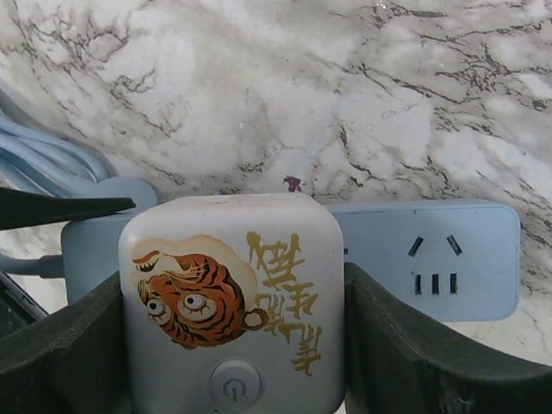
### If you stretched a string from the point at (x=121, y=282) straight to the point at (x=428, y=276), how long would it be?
Estimated: 0.109 metres.

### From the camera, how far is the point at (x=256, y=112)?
The point at (x=256, y=112) sits about 0.224 metres away.

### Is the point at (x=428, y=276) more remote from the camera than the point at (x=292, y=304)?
Yes.

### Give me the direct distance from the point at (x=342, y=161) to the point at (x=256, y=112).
roughly 0.049 metres

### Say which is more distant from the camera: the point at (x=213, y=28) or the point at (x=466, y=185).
That would be the point at (x=213, y=28).

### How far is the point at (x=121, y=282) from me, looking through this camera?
It's roughly 0.113 metres from the lens.

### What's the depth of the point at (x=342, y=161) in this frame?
The point at (x=342, y=161) sits about 0.211 metres away.

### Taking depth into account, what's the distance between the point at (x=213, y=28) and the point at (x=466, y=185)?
Around 0.137 metres, point to point.

